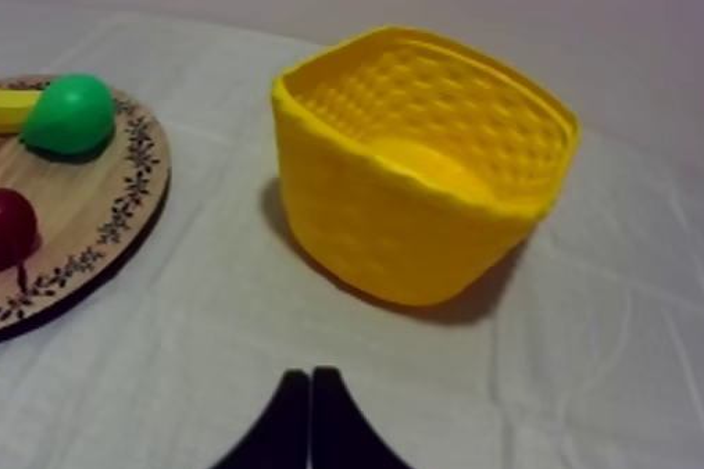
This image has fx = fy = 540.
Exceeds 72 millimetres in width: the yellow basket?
yes

